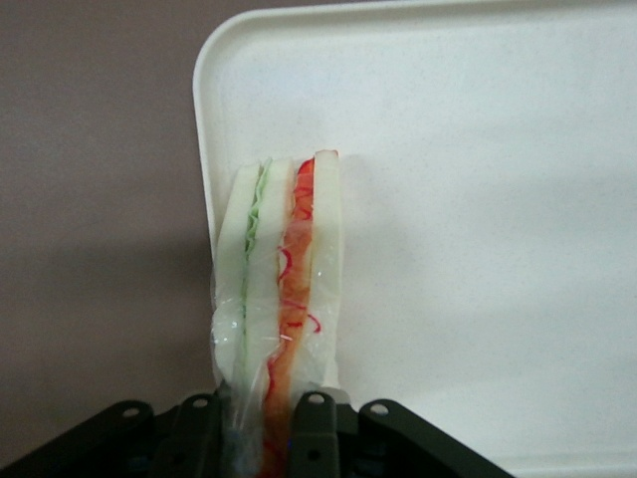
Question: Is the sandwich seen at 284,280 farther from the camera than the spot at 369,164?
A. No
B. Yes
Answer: A.

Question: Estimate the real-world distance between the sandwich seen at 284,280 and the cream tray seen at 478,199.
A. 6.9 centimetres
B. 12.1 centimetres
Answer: B.

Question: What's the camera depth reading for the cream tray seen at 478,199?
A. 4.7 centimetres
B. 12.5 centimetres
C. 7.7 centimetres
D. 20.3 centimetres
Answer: D.

